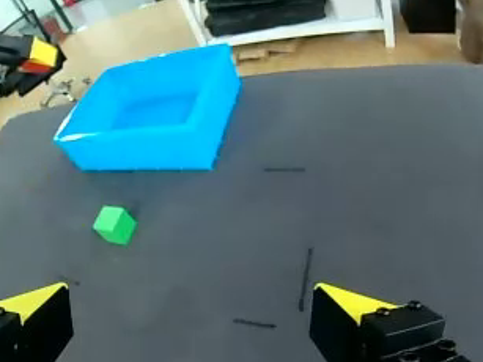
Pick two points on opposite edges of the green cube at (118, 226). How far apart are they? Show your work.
True size ≈ 4.3 cm
Edges: (98, 216), (132, 233)
Size in pixels = √((132 - 98)² + (233 - 216)²) = 38 px
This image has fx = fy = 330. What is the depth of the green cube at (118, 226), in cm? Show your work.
Distance from the camera = focal length · true size / size in pixels = 330 · 4.3 / 38 = 37.3 cm
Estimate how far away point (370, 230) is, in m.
0.263
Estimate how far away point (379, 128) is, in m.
0.327
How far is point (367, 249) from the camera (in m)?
0.253
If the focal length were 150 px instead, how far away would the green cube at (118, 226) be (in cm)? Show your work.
Distance from the camera = focal length · true size / size in pixels = 150 · 4.3 / 38 = 17.0 cm
